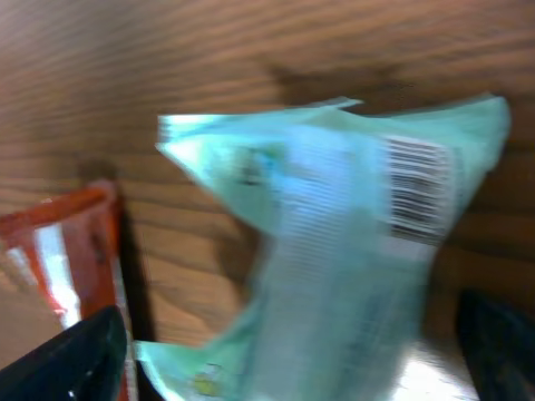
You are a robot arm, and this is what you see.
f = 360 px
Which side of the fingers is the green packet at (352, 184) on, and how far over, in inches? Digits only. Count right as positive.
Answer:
0.6
